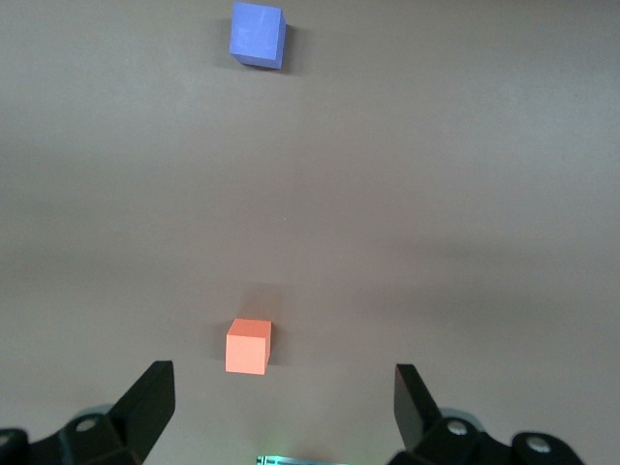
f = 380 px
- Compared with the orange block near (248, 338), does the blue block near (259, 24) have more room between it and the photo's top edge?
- No.
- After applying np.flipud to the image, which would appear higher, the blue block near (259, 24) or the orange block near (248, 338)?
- The orange block.
